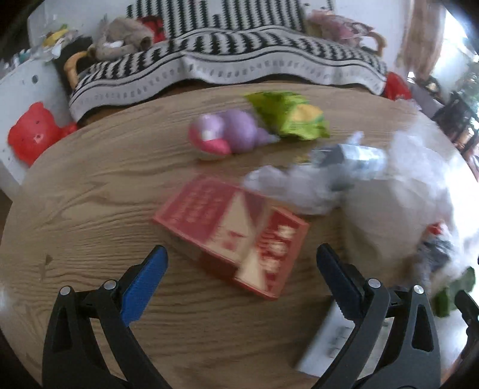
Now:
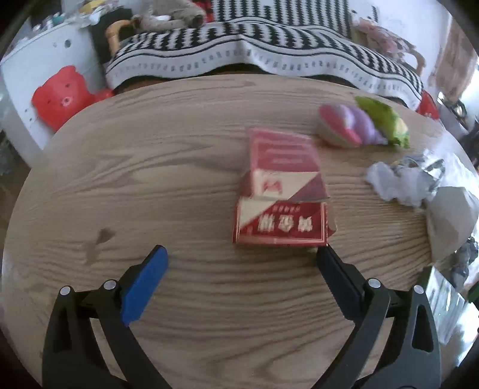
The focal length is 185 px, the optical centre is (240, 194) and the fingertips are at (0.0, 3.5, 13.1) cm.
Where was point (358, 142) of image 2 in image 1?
[227, 151]
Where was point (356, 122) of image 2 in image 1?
[225, 128]
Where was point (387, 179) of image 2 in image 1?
[270, 185]
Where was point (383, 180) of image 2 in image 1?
[265, 187]
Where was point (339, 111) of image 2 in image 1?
[200, 123]
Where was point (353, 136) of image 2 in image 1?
[217, 147]
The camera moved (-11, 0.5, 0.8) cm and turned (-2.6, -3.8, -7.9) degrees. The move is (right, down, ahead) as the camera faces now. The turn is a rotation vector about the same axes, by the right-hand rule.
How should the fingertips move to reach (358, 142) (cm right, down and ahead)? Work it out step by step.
Same point in image 1: (227, 151)
Lens distortion: too large to triangulate
Estimated depth ≈ 14.9 cm
Right of the camera ≈ 11.5 cm
Down from the camera ≈ -5.1 cm
From the fingertips = (right, down, depth) − fingertips = (11.5, -5.1, 14.9) − (0.0, 3.5, 13.1) = (11.5, -8.6, 1.8) cm
Would the fingertips close on that exact spot? no
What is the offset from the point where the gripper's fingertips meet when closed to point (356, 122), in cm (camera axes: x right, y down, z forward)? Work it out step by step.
Same point in image 1: (225, 128)
Lens distortion: too large to triangulate
Estimated depth ≈ 14.8 cm
Right of the camera ≈ 11.6 cm
Down from the camera ≈ -7.2 cm
From the fingertips = (right, down, depth) − fingertips = (11.6, -7.2, 14.8) − (0.0, 3.5, 13.1) = (11.6, -10.7, 1.7) cm
Would the fingertips close on that exact spot? no
